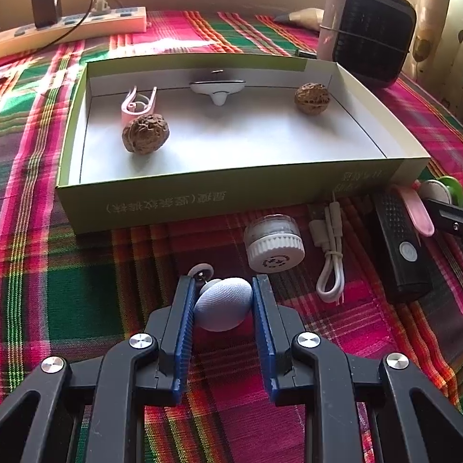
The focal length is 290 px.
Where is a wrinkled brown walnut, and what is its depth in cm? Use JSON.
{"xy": [146, 133], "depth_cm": 16.7}
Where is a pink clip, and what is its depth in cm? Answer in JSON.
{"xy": [416, 211], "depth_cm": 15.6}
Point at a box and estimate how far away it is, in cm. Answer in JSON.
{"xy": [252, 152], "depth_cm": 19.9}
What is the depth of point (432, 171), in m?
0.227
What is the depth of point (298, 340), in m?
0.077
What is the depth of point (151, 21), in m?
0.397
